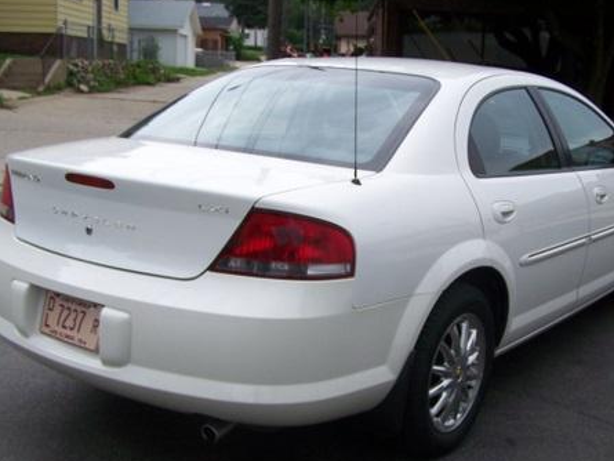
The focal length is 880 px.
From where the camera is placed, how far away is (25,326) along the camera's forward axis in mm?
3317

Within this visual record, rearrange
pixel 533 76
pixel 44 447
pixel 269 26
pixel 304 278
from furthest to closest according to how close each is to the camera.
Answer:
1. pixel 269 26
2. pixel 533 76
3. pixel 44 447
4. pixel 304 278

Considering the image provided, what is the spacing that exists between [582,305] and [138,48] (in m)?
37.6

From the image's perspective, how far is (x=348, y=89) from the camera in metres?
3.99

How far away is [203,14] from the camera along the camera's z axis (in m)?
79.0

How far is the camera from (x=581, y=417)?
4082 mm

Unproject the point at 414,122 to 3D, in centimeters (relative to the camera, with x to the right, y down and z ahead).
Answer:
(44, -44, 362)

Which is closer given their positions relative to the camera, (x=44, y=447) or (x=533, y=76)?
(x=44, y=447)

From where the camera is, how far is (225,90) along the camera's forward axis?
4.28m

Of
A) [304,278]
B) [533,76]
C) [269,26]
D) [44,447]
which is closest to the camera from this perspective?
[304,278]

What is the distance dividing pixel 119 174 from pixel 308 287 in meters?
0.83

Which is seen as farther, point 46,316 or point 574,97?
point 574,97

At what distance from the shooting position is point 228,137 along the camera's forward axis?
149 inches

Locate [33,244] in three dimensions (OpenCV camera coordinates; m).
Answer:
(-1.05, 0.06, 3.42)

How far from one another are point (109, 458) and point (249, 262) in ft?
3.74

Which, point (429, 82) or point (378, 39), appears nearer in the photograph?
point (429, 82)

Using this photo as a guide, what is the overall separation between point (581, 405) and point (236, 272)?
2155mm

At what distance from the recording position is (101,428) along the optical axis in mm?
3761

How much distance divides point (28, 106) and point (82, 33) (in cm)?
979

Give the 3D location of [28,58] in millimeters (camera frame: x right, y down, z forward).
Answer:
(-6992, -4310, 22316)

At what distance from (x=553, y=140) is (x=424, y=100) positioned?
105cm

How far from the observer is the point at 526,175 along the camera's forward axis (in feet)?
13.5

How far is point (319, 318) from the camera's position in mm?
2886
